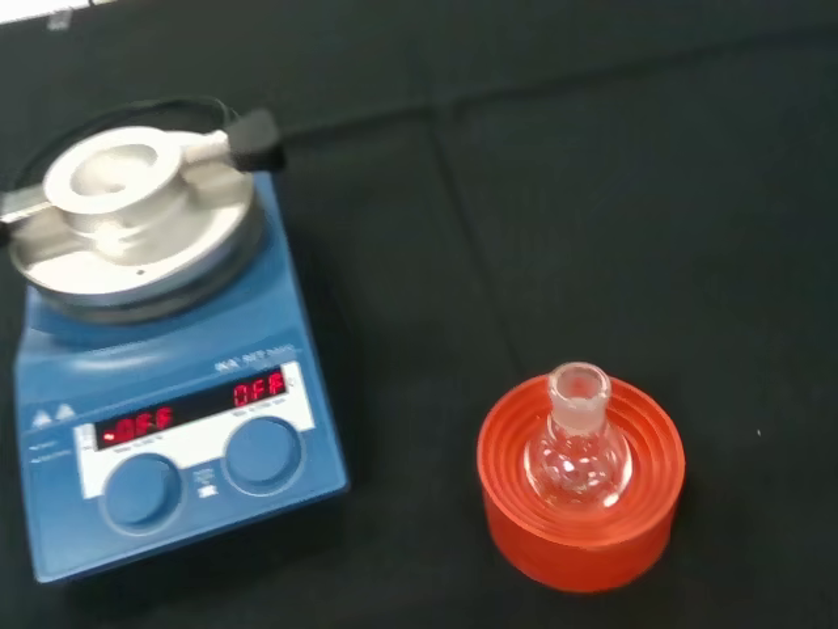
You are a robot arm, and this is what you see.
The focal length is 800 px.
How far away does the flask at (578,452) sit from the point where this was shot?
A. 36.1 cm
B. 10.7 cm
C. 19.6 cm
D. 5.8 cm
A. 36.1 cm
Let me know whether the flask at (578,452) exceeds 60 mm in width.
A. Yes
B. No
B. No
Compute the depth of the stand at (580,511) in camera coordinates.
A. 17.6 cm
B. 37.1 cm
B. 37.1 cm
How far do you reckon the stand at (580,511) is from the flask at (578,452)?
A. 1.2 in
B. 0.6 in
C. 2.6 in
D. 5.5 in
A. 1.2 in
